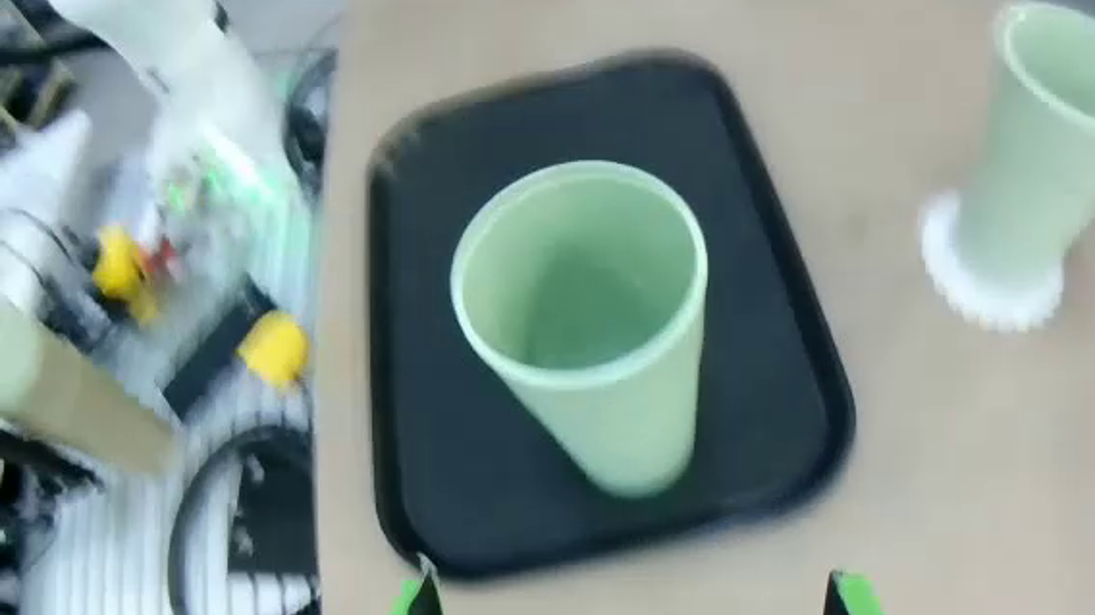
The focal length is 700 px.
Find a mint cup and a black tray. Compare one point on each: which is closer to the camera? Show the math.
Mint cup: pixel (581, 265), depth ≈ 28.7 cm
Black tray: pixel (482, 496), depth ≈ 37.1 cm
Compare the depths: 28.7 < 37.1
Closer to the camera: mint cup
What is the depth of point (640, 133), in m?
0.46
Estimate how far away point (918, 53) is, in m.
0.46
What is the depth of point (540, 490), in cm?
36.8
